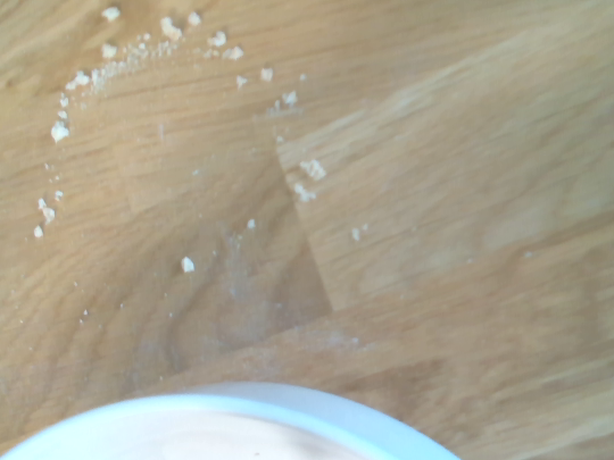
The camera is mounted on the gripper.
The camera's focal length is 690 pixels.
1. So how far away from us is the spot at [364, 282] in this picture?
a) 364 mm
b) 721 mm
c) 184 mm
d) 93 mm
c
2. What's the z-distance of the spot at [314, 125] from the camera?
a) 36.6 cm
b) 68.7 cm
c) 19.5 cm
c
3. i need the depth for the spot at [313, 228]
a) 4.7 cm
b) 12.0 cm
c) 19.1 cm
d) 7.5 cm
c
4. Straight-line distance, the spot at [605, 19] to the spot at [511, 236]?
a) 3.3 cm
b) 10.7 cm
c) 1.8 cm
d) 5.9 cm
d
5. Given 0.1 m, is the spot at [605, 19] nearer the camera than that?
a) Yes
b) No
b
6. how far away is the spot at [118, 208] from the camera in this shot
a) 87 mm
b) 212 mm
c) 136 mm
b
